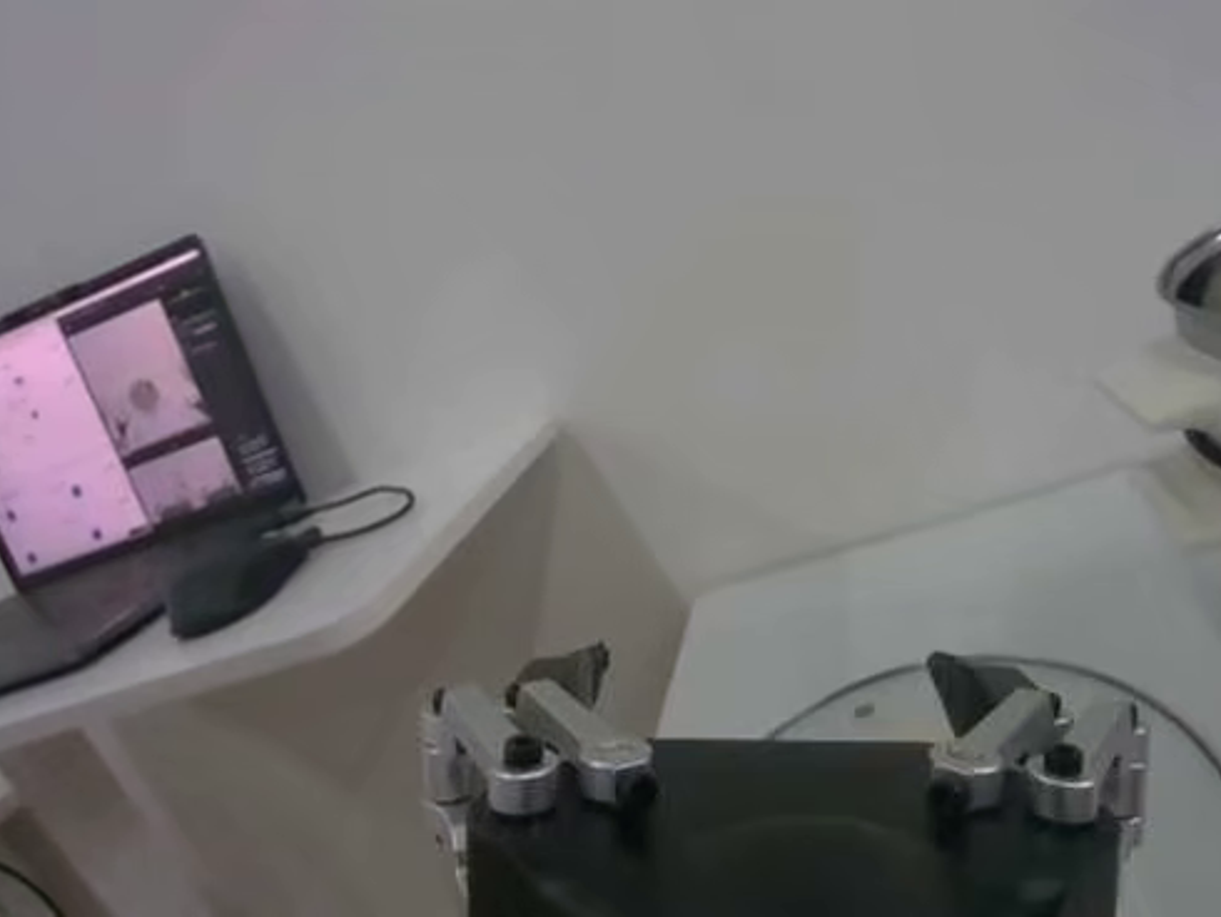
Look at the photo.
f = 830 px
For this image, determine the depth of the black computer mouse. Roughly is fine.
498 millimeters
